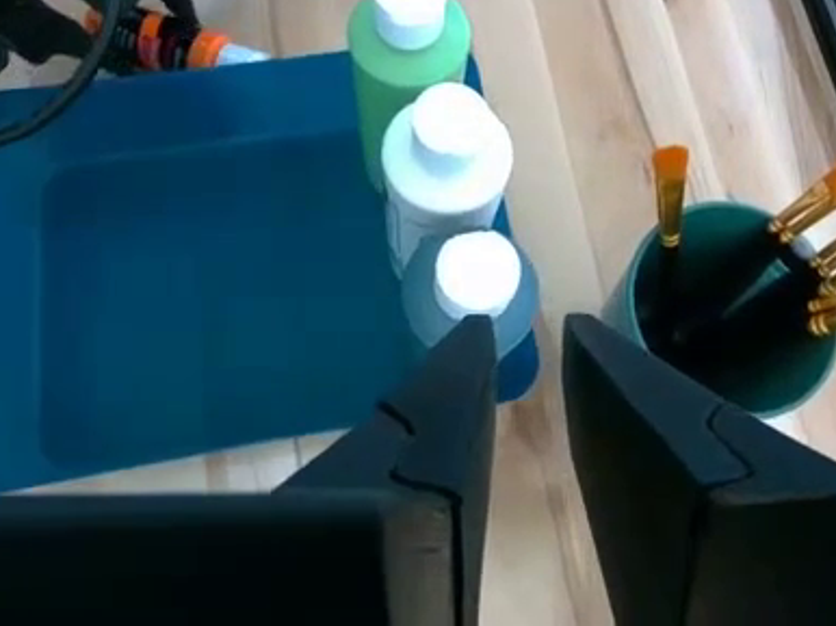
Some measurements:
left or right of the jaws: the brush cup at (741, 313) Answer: right
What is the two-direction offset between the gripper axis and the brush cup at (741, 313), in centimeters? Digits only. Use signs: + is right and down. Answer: [10.5, 8.7]
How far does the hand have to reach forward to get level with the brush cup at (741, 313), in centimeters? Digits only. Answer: 18.1
